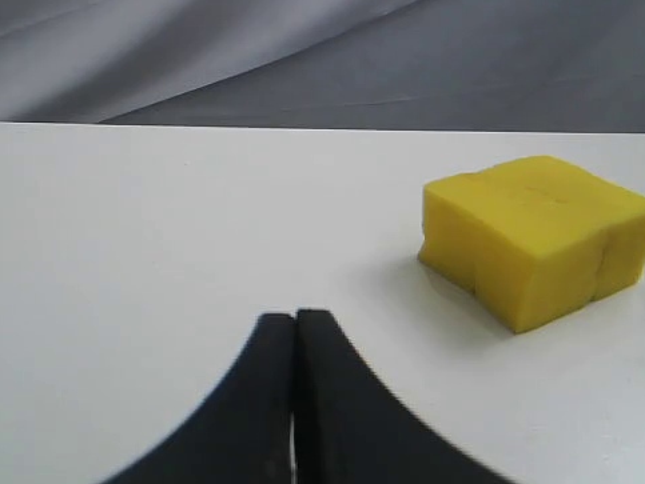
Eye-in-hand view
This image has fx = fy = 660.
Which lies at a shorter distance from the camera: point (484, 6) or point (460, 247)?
Point (460, 247).
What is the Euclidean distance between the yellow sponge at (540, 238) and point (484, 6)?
~91.3 centimeters.
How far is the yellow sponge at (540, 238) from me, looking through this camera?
~40.0 centimeters.
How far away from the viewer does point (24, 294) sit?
~42.9 centimeters.
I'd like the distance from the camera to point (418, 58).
~121.9 centimeters.
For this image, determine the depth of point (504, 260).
~40.6 centimeters.
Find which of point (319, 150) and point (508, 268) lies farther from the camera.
Point (319, 150).
